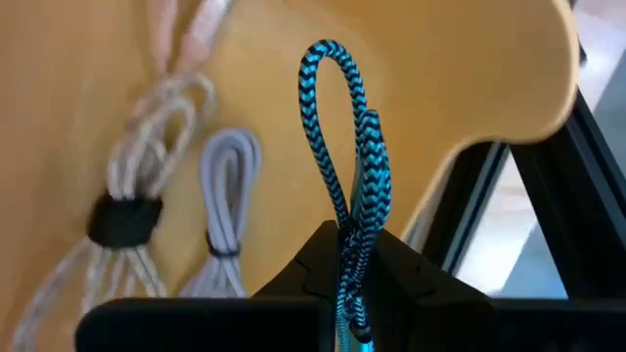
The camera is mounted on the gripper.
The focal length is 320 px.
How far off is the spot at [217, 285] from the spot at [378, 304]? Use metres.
Somewhere around 0.102 m.
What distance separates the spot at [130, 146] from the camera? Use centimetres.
About 10.9 cm.
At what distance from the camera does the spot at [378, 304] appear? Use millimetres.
That's 75 mm.
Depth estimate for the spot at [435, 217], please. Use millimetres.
That's 219 mm.
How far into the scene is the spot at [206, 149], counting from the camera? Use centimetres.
Looks like 12.8 cm.
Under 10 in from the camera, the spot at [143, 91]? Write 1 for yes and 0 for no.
1
